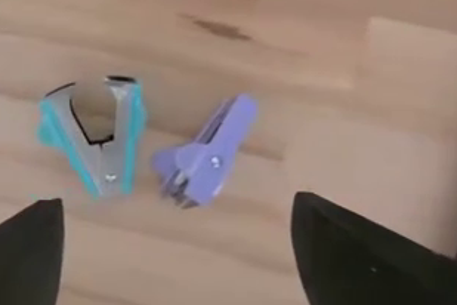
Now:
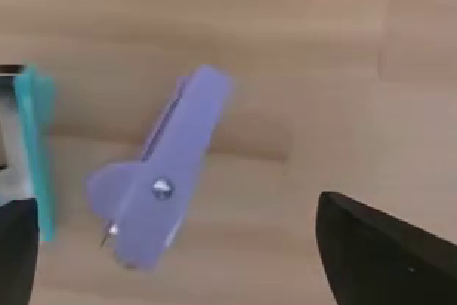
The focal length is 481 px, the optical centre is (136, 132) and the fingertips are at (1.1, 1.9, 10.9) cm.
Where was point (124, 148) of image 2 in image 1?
[178, 139]
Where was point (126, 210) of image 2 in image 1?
[195, 172]
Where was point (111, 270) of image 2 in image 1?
[168, 214]
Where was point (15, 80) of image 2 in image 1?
[131, 88]
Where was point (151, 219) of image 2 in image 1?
[208, 179]
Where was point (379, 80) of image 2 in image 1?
[345, 117]
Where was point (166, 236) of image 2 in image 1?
[214, 190]
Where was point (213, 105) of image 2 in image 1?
[248, 118]
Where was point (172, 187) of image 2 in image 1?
[221, 162]
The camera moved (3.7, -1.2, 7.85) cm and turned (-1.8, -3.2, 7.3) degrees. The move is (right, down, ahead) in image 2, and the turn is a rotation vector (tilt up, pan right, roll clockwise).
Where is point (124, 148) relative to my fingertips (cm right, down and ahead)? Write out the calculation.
Same point in image 1: (178, 139)
Lens distortion: small
Corrected for the turn = (178, 139) rotated by (1.8, 3.2, -7.3) degrees = (205, 117)
Shift in x = 205 - 124 = 81 px
Pixels from centre = 205 - 136 = 69 px
Depth = (focal length * move right - pixels from centre * move ahead) / shift = (481 * 3.7 - 69 * 7.85) / 81 = (1779.7 - 541.65) / 81 = 1238.05 / 81 = 15.3 cm
Right of the camera = (x - centre x) * depth / focal length = (124 - 136) * 15.3 / 481 = -0.4 cm
Down from the camera = (y - centre y) * depth / focal length = (148 - 132) * 15.3 / 481 = 0.5 cm
From the fingertips = (right, down, depth) - fingertips = (-0.4, 0.5, 15.3) - (1.1, 1.9, 10.9) = (-1.5, -1.4, 4.4) cm
Between the fingers? no
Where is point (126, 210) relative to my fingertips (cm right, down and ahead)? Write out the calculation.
Same point in image 1: (195, 172)
Lens distortion: small
Corrected for the turn = (195, 172) rotated by (1.8, 3.2, -7.3) degrees = (226, 148)
Shift in x = 226 - 126 = 100 px
Pixels from centre = 226 - 136 = 90 px
Depth = (focal length * move right - pixels from centre * move ahead) / shift = (481 * 3.7 - 90 * 7.85) / 100 = (1779.7 - 706.5) / 100 = 1073.2 / 100 = 10.7 cm
Right of the camera = (x - centre x) * depth / focal length = (126 - 136) * 10.7 / 481 = -0.2 cm
Down from the camera = (y - centre y) * depth / focal length = (210 - 132) * 10.7 / 481 = 1.7 cm
From the fingertips = (right, down, depth) - fingertips = (-0.2, 1.7, 10.7) - (1.1, 1.9, 10.9) = (-1.3, -0.2, -0.2) cm
Between the fingers? yes
